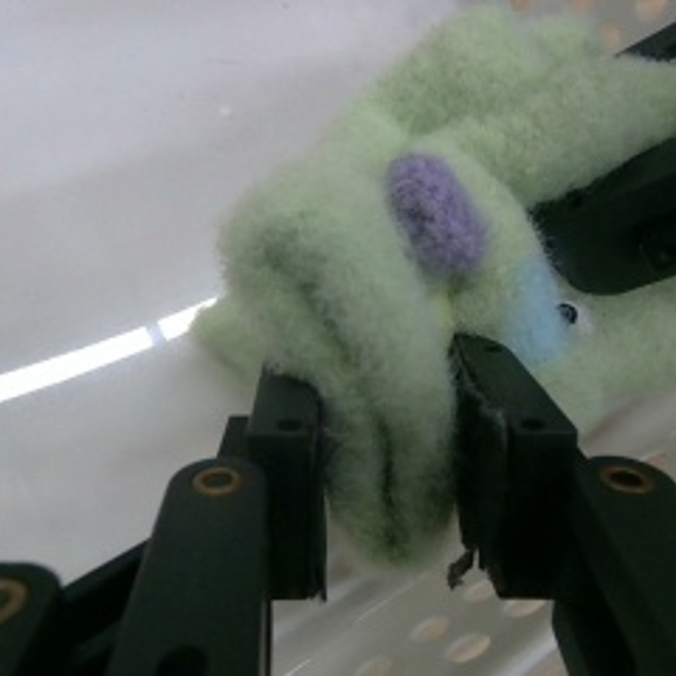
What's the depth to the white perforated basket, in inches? 5.9
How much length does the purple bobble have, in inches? 0.7
